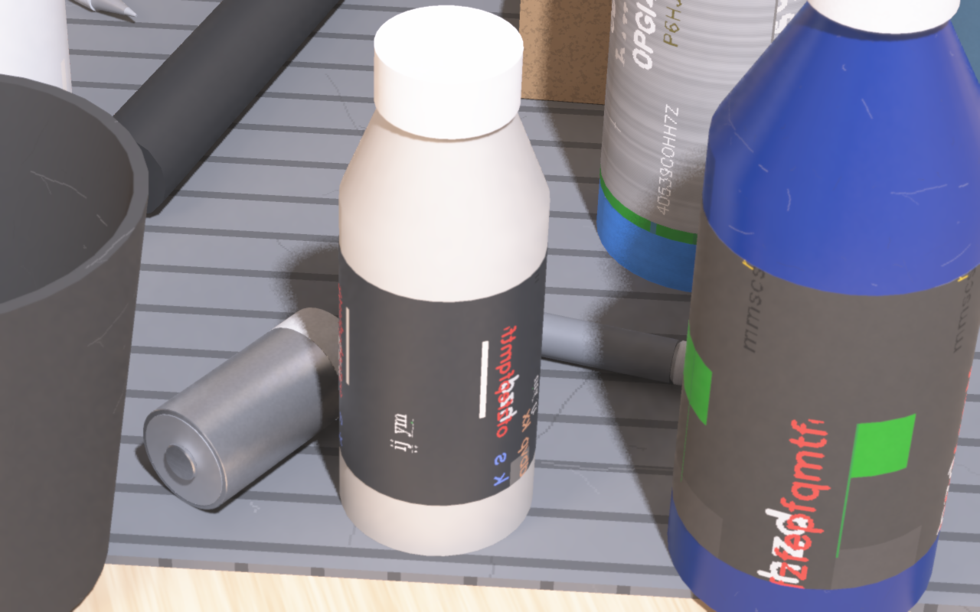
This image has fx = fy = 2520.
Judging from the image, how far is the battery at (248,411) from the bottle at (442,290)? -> about 69 mm
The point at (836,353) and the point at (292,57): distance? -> about 274 mm
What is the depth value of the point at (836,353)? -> about 496 mm
